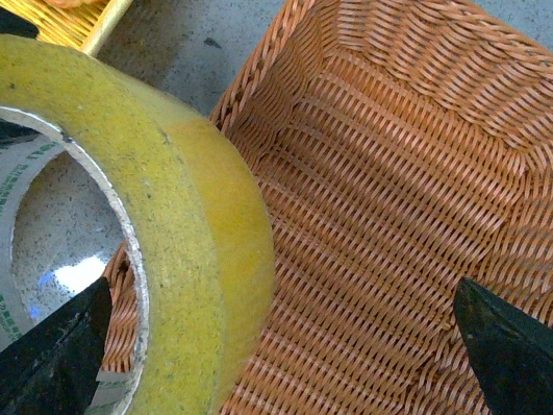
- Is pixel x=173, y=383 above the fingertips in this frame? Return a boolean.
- False.
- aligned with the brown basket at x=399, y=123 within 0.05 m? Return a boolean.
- False
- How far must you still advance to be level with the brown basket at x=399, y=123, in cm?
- ~20.4 cm.
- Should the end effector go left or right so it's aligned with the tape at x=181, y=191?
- Left.
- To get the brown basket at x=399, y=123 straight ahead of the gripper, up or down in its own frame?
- Down.
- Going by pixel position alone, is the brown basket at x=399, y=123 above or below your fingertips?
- Above.
